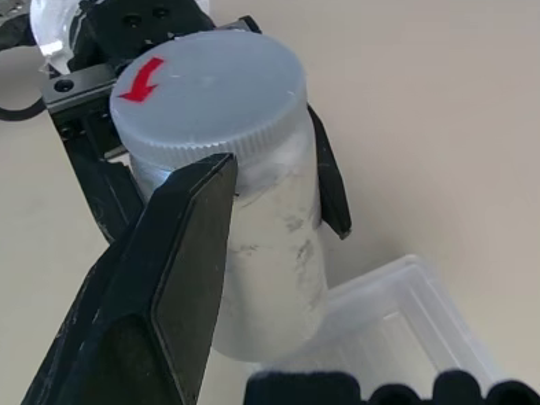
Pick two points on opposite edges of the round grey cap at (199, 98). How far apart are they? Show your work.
True size ≈ 5.5 cm
Edges: (110, 106), (306, 90)
Size in pixels = √((306 − 110)² + (106 − 90)²) = 197 px
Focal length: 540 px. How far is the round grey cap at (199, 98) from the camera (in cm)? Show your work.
Depth = focal length × true size ÷ size in pixels = 540 × 5.5 ÷ 197 = 15.1 cm
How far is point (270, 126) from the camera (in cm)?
14.8
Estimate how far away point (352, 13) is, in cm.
53.8
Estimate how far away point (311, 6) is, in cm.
54.3
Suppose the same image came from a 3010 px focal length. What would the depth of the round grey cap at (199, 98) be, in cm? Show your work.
Depth = focal length × true size ÷ size in pixels = 3010 × 5.5 ÷ 197 = 84.0 cm
